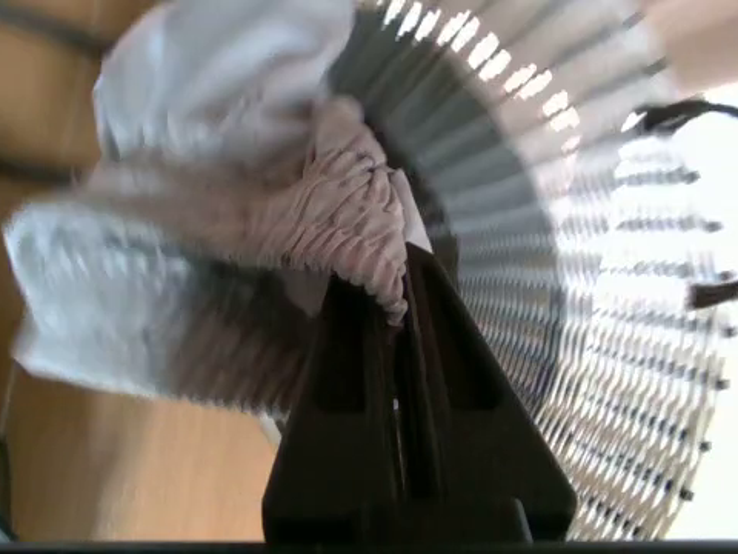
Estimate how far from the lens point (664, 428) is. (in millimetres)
The camera is 387 mm from point (664, 428).
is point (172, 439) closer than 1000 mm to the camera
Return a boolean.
True
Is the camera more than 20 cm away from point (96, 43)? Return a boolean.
True
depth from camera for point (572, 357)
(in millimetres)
Looks like 475 mm.
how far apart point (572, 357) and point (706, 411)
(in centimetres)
approx 12.4 cm
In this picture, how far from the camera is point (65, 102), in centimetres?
The depth is 54.9 cm.
